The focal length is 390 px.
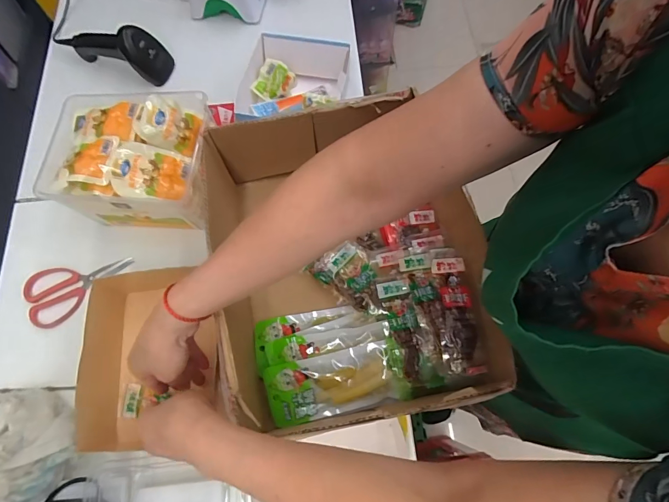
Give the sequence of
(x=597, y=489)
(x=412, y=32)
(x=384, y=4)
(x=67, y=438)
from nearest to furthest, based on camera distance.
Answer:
(x=597, y=489), (x=67, y=438), (x=384, y=4), (x=412, y=32)

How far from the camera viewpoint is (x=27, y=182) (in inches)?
25.99

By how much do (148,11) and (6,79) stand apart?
1313mm

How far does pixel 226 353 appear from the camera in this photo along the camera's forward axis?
380mm

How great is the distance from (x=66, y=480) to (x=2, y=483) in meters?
0.07

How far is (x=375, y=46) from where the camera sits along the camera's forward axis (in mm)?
1199

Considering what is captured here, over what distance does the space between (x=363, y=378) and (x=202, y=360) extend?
19.6 cm

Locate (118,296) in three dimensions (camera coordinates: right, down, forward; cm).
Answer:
(-28.3, 6.0, 50.9)

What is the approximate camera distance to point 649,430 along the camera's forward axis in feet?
0.70

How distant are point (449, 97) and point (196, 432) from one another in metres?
0.32

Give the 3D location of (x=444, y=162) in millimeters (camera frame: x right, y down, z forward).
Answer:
(77, -61, 269)

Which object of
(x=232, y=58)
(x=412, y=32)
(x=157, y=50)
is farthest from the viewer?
(x=412, y=32)

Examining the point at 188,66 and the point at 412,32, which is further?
the point at 412,32

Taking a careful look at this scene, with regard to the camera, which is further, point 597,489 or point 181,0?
point 181,0

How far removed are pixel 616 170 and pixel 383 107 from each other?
0.33 meters

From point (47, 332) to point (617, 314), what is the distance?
65.2 centimetres

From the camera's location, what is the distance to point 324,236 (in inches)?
12.84

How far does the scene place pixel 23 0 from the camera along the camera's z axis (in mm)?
1804

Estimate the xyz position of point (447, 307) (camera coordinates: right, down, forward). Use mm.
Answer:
(126, 63, 435)

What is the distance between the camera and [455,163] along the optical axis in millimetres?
268

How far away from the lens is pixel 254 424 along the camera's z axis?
0.36m

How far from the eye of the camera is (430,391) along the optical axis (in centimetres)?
45.4

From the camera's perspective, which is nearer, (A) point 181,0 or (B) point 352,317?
(B) point 352,317
